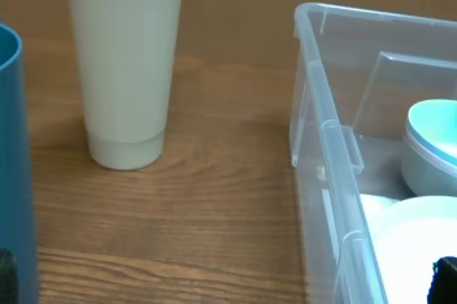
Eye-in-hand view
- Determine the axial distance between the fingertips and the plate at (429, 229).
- Around 17.9 cm forward.
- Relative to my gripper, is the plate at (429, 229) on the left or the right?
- My answer: right.
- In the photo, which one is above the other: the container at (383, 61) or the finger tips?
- The container at (383, 61) appears above the finger tips in the photo.
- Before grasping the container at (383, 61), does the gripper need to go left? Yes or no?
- No
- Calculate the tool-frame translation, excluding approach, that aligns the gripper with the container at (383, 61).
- Go 15.8 cm right and 6.1 cm down.
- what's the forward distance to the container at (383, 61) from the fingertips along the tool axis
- Estimated 33.9 cm.
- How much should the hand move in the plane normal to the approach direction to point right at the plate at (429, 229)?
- It's 15.3 cm right and 14.1 cm down.
